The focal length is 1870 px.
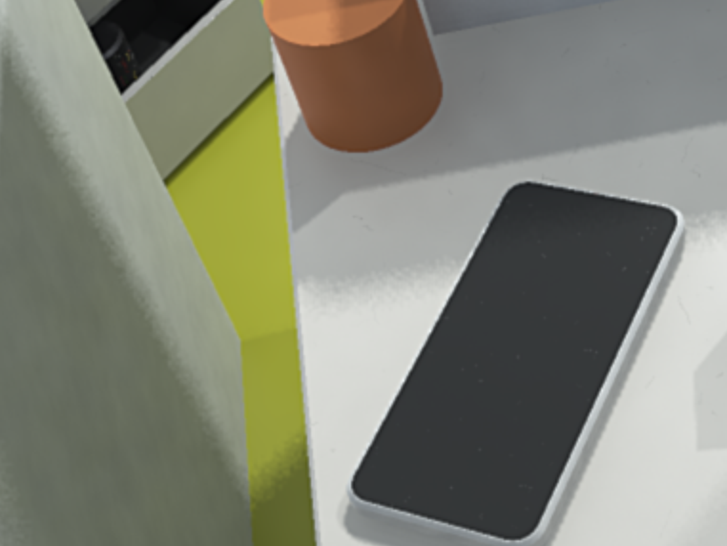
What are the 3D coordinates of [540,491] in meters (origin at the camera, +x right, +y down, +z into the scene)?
(0.056, 0.069, 0.594)

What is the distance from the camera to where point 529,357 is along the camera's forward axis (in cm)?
62.9

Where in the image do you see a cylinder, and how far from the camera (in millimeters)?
(353, 46), 684 millimeters

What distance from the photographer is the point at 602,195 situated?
2.191ft

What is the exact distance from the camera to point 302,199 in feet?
2.35

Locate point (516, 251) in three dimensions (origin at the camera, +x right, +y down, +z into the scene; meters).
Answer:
(0.054, -0.008, 0.661)

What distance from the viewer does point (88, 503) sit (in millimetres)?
1292

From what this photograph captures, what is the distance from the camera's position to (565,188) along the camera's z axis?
67.5 centimetres

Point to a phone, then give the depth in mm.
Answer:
(518, 369), 627 mm

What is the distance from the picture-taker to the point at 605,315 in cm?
63.2

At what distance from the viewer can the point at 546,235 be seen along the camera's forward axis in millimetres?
662

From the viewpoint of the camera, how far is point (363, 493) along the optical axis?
611 mm
